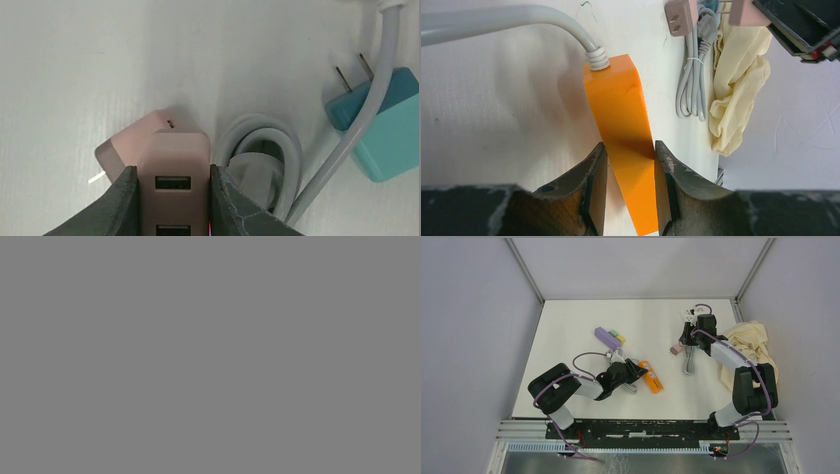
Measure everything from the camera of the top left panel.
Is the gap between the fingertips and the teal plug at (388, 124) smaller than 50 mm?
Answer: nope
